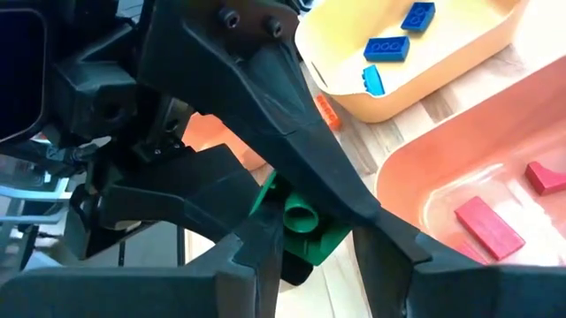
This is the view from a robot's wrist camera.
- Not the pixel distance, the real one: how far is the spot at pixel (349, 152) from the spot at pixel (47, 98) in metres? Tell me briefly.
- Approximately 0.395 m.
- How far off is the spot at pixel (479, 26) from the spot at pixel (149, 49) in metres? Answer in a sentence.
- My estimate is 0.484 m.
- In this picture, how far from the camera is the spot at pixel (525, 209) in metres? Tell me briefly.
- 0.305 m from the camera.
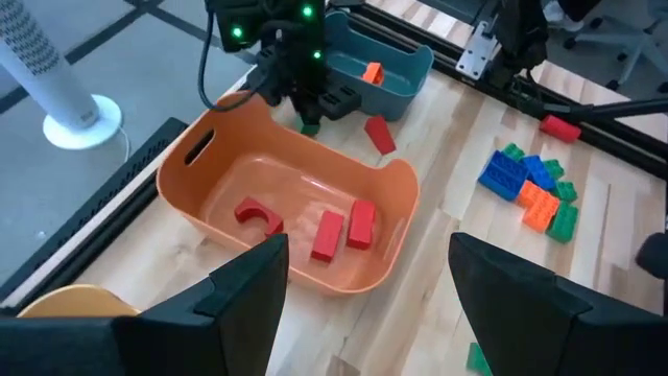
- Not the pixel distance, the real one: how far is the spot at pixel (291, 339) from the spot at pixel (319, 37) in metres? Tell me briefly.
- Approximately 0.375 m.
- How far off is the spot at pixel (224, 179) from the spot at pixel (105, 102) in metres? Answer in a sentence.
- My estimate is 1.396 m.
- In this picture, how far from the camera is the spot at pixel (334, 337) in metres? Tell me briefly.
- 0.421 m from the camera.
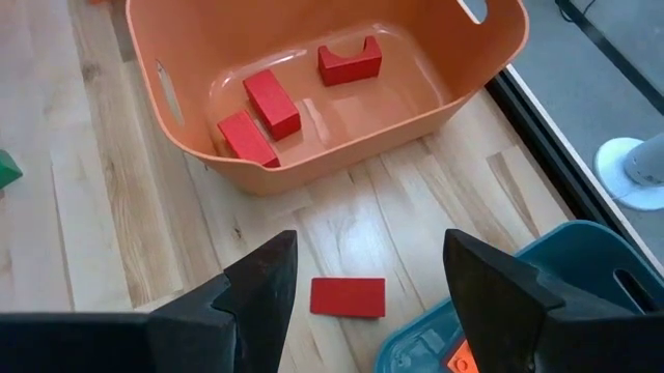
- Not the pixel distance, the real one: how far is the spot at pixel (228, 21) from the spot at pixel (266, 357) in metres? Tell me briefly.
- Approximately 0.332 m.
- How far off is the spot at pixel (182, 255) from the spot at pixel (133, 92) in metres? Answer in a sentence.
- My estimate is 0.190 m.
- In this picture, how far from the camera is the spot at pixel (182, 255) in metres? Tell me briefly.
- 0.295 m from the camera.
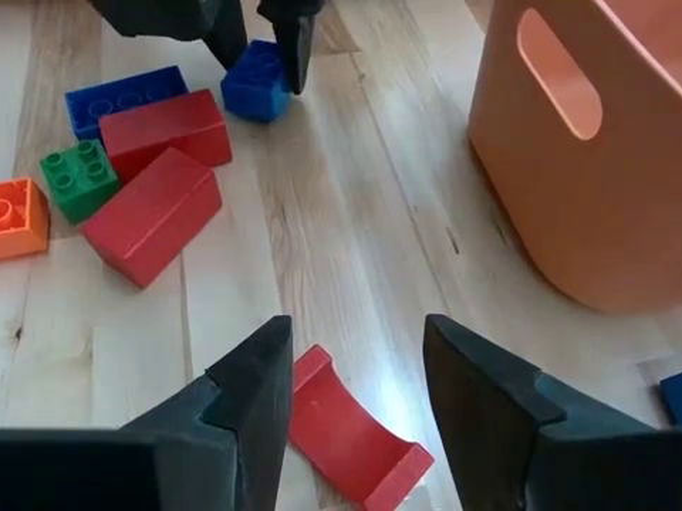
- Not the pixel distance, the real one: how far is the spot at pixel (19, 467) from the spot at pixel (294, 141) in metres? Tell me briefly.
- Approximately 0.250 m.
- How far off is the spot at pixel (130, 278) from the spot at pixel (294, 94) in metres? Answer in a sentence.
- My estimate is 0.154 m.
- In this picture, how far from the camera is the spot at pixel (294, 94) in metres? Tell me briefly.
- 0.288 m from the camera.
